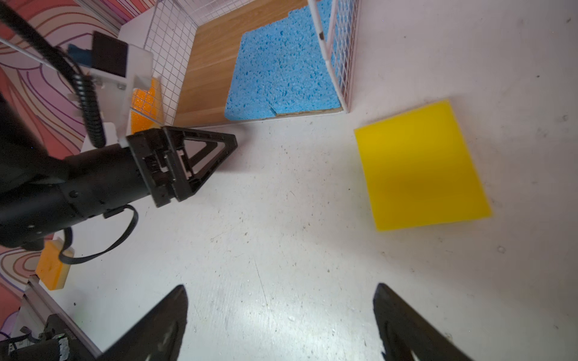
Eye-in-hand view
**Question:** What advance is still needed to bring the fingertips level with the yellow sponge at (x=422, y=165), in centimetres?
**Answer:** 7.7cm

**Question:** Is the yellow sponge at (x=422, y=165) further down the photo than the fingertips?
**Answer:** No

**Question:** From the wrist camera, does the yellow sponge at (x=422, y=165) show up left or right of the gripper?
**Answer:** Right

